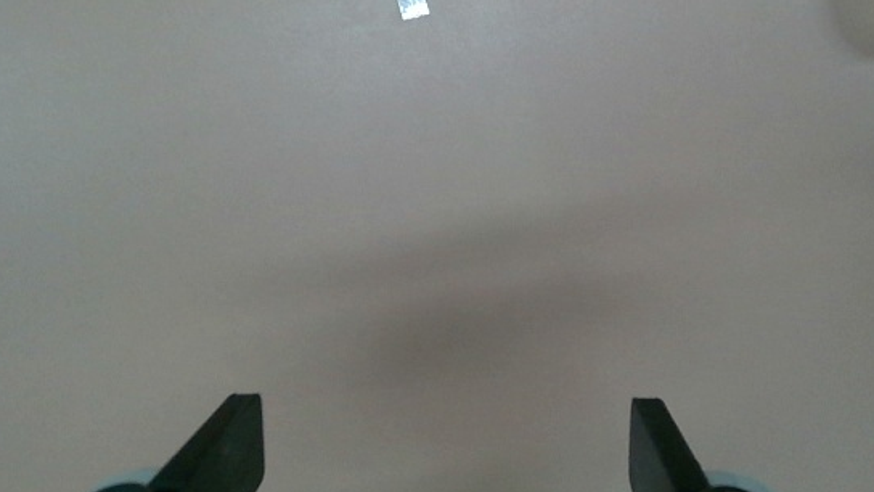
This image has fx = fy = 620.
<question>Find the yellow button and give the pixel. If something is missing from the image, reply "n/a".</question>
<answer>n/a</answer>
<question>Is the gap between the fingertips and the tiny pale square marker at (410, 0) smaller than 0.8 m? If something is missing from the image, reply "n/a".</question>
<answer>yes</answer>
